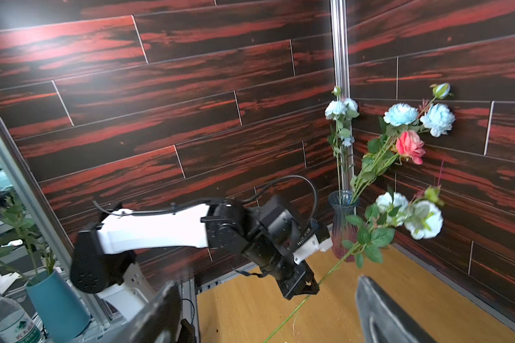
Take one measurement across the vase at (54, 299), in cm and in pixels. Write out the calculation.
Real size: about 22.6 cm
Edge pixels: (40, 273), (76, 336)
Apparent size = sqrt((76 - 40)^2 + (336 - 273)^2) = 73 px
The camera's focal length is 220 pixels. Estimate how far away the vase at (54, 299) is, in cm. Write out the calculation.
Depth = focal length * real size / apparent size = 220 * 22.6 / 73 = 68.1 cm
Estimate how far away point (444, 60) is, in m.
0.509
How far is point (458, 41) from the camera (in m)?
0.476
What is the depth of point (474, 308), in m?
0.565
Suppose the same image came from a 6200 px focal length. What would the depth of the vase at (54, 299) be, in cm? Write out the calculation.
Depth = focal length * real size / apparent size = 6200 * 22.6 / 73 = 1919.5 cm
